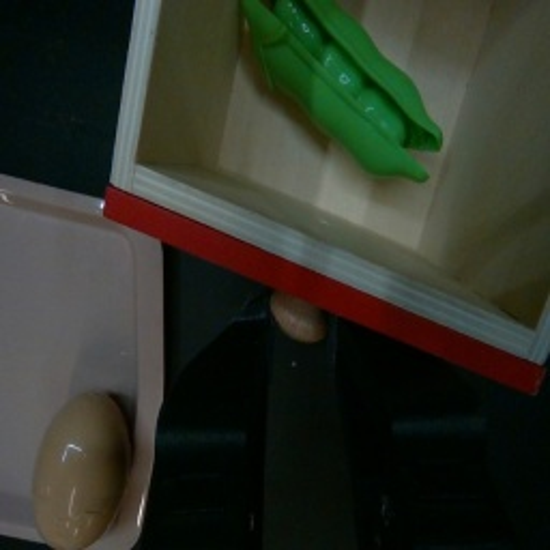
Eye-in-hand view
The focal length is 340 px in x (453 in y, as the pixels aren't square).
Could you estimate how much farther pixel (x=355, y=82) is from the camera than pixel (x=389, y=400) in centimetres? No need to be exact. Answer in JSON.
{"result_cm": 5}
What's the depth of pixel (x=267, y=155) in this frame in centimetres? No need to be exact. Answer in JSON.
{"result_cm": 15}
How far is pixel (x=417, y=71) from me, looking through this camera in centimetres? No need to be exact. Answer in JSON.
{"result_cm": 14}
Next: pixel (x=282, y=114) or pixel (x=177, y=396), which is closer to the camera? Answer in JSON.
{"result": "pixel (x=177, y=396)"}
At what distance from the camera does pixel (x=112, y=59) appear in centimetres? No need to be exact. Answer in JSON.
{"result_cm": 15}
